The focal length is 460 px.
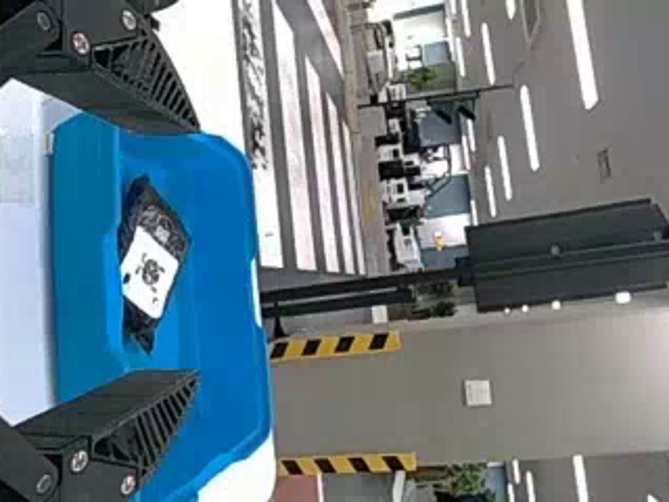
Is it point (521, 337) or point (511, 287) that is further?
point (521, 337)

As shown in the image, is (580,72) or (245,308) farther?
(580,72)

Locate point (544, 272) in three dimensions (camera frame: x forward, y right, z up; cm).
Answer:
(161.9, 77.0, -8.0)

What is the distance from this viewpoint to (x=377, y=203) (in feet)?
26.301

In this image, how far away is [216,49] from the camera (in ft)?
2.212

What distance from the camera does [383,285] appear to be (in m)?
1.710

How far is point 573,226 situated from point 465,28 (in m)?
7.004

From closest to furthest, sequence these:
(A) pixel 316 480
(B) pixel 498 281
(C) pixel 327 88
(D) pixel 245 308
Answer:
1. (D) pixel 245 308
2. (B) pixel 498 281
3. (A) pixel 316 480
4. (C) pixel 327 88

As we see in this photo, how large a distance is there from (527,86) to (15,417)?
23.618ft

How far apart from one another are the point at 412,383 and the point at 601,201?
10.189ft

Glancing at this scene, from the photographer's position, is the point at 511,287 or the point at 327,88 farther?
the point at 327,88

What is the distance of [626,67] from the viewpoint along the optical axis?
134.67 inches

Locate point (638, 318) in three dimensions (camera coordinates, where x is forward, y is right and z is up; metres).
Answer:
(2.161, 1.512, -0.338)

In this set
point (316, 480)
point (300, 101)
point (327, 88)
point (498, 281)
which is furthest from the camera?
point (327, 88)

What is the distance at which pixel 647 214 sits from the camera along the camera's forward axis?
1.602 m

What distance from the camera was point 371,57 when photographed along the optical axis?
7672mm

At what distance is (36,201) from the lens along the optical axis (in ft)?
1.117

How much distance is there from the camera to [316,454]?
8.068 feet

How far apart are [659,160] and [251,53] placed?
2.959 meters

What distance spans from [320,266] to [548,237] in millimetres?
2716

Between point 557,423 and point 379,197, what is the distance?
6224mm

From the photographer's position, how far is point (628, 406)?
2.146 m

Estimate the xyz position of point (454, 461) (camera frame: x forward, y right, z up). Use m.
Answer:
(2.304, 0.621, -1.084)
